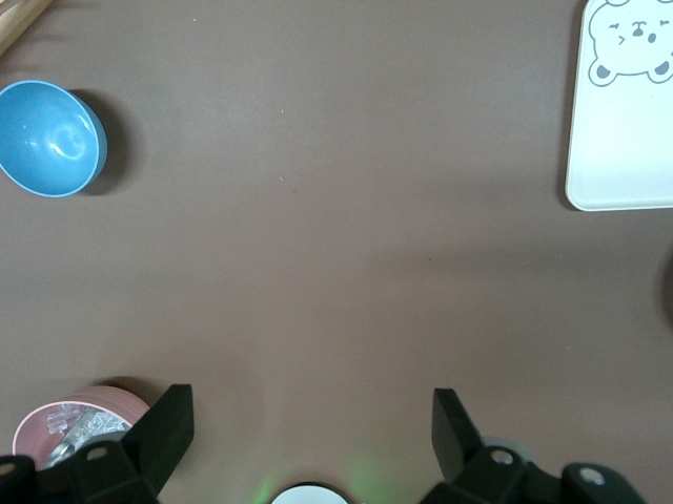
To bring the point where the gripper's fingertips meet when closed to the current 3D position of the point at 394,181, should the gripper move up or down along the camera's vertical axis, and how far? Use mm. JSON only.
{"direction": "up", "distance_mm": 163}

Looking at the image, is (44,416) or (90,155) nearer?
(90,155)

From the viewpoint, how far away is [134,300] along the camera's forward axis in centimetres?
59.7

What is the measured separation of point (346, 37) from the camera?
1.635 ft

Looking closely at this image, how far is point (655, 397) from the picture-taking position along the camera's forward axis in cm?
61.7

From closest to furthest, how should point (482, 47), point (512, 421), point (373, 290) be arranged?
point (482, 47) < point (373, 290) < point (512, 421)

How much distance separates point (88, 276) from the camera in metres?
0.589

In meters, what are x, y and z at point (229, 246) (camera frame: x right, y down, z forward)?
(-0.154, -0.015, 0.572)

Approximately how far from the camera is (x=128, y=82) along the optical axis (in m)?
0.518

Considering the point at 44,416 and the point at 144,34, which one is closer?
the point at 144,34

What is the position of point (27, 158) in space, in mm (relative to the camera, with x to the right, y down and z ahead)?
(-399, -126, 516)

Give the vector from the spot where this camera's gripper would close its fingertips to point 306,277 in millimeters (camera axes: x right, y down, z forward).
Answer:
(-37, -32, 417)

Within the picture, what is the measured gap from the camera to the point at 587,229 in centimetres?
55.3

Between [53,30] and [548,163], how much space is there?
652 millimetres

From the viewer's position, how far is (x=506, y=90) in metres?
0.509

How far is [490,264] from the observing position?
1.867 ft

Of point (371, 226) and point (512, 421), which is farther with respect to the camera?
point (512, 421)

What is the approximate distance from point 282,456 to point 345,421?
12.4 centimetres

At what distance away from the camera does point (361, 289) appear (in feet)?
1.914

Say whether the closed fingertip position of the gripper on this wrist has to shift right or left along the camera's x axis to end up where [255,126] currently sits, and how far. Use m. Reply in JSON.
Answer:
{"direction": "left", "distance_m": 0.100}

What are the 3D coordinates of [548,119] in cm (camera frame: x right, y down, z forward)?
(26.6, -17.6, 51.7)

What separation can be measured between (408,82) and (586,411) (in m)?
0.558

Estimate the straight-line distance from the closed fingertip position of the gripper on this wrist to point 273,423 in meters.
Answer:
0.532

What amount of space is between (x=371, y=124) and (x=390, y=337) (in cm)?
30.2

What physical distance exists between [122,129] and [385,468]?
0.643 metres

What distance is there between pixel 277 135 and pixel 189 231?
181mm

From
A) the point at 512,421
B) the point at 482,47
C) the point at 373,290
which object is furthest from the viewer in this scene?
the point at 512,421
